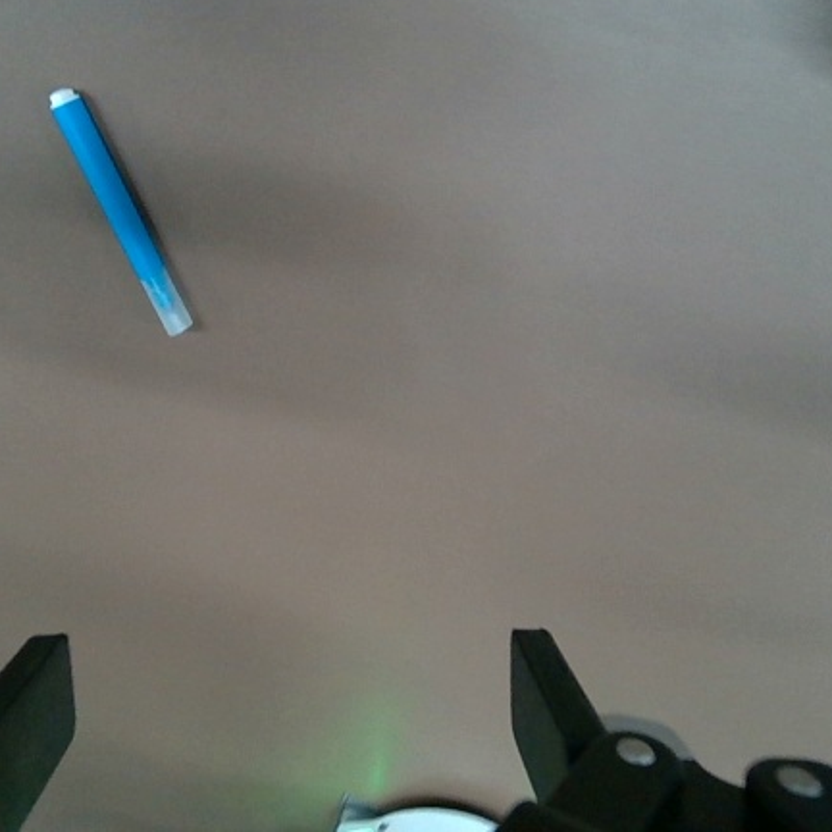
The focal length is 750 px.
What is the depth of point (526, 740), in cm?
13.6
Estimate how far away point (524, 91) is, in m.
0.324
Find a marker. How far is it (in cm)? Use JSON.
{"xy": [70, 108], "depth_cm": 34.9}
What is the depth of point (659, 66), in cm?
31.0
